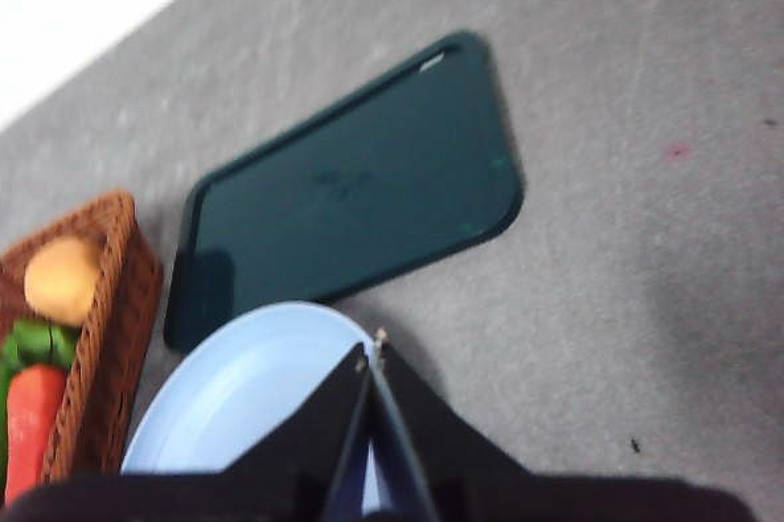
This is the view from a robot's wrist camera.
To avoid the plate at (x=250, y=375), the gripper should sidestep right.
to line up with the gripper, the yellow-brown potato at (x=62, y=271) should go in the frame to the right.
The horizontal direction the plate at (x=250, y=375) must move in the image to reach the carrot at (x=36, y=389) is left.
Sliding the plate at (x=250, y=375) over to the yellow-brown potato at (x=62, y=271) would move it in the image in this vertical direction: up.
For the carrot at (x=36, y=389) versus the yellow-brown potato at (x=62, y=271) in the camera frame, the vertical direction is down.
